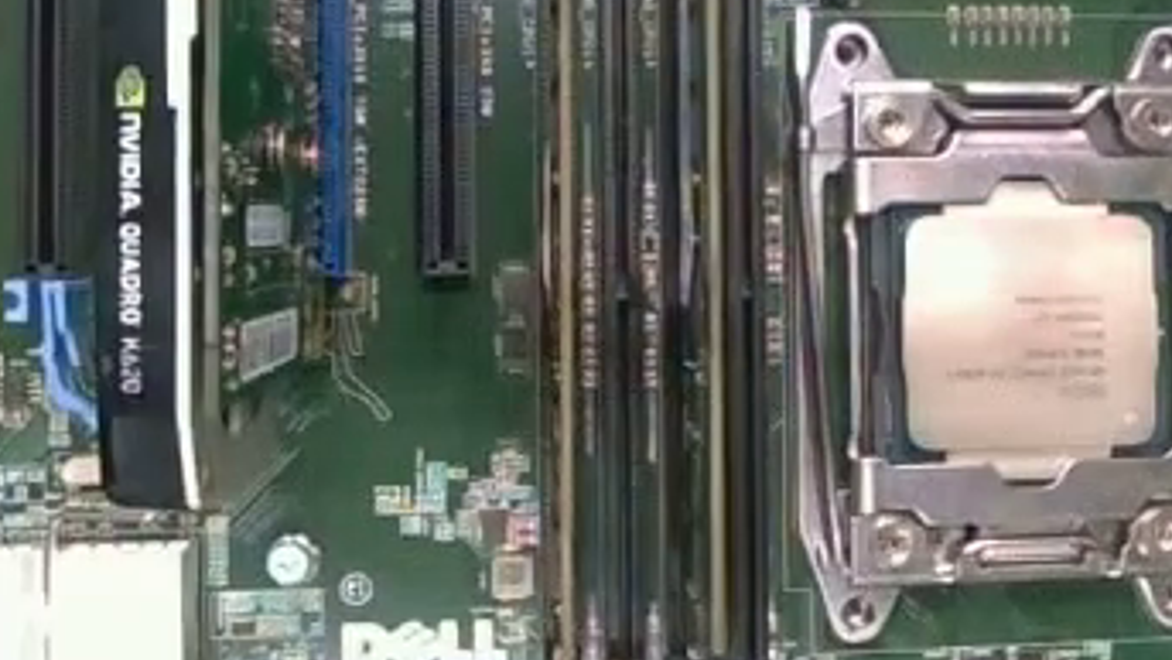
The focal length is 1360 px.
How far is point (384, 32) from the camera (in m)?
0.223
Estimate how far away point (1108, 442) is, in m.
0.225
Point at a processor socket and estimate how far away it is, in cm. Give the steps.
Location: (1019, 340)
Edge pixels: (1007, 82), (1027, 580)
Apparent size = √((1027 - 1007)² + (580 - 82)²) = 498 px
True size ≈ 8.3 cm
Distance from the camera = focal length × true size / apparent size = 1360 × 8.3 / 498 = 22.7 cm
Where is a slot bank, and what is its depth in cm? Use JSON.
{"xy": [654, 223], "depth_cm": 22.4}
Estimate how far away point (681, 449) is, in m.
0.223
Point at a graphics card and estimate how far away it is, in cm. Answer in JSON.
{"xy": [152, 97], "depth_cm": 15.1}
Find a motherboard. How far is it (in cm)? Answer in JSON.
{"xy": [425, 497], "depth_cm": 22.1}
